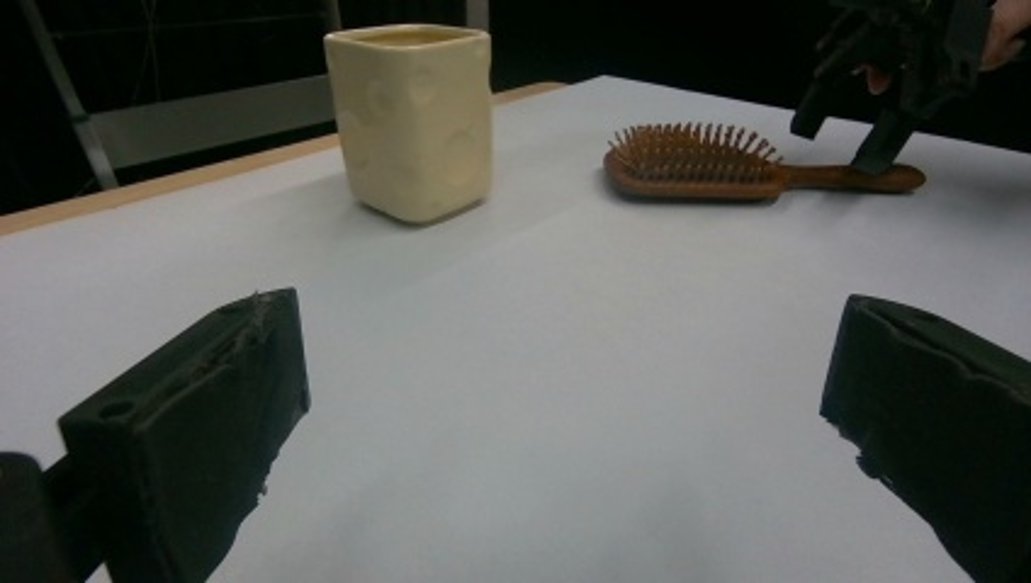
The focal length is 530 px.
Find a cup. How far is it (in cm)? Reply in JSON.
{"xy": [414, 122], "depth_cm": 30.4}
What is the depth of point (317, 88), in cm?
175.0
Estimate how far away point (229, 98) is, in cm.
158.1
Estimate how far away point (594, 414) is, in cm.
21.2
